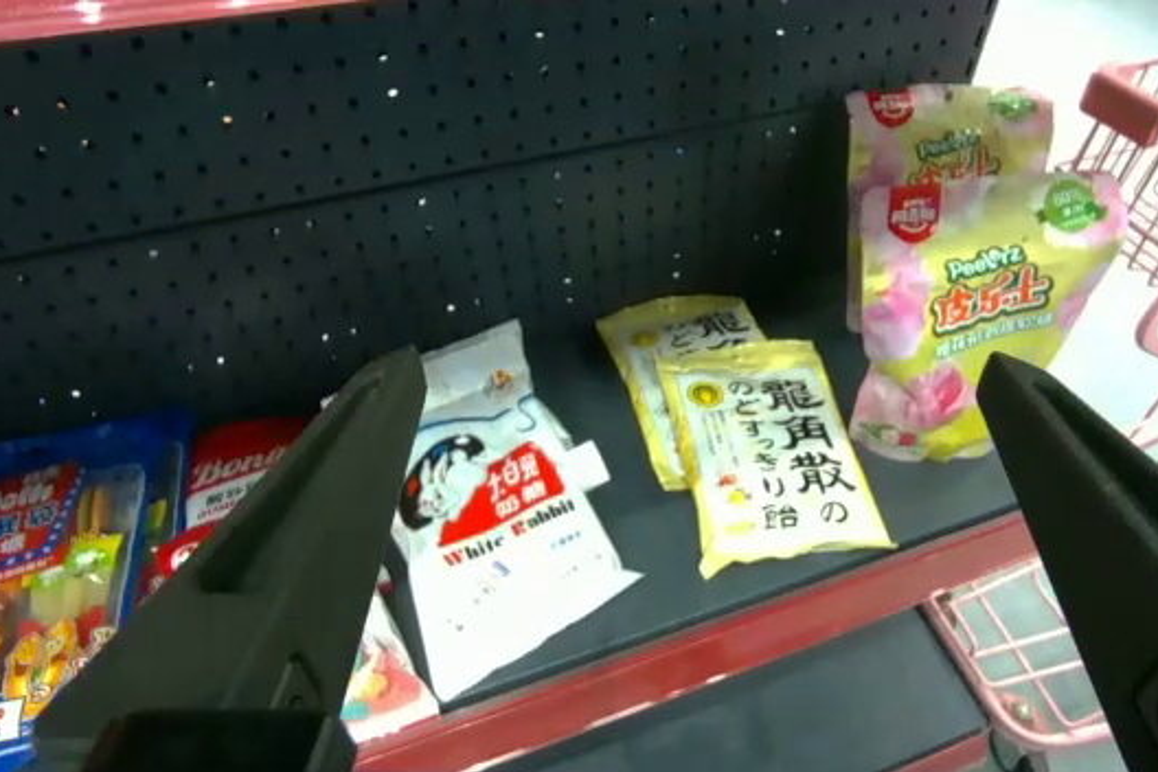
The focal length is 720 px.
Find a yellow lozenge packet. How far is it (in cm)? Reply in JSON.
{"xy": [781, 492], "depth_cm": 48.3}
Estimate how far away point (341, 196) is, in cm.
47.3
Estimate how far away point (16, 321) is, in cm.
45.0
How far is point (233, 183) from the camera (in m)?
0.442
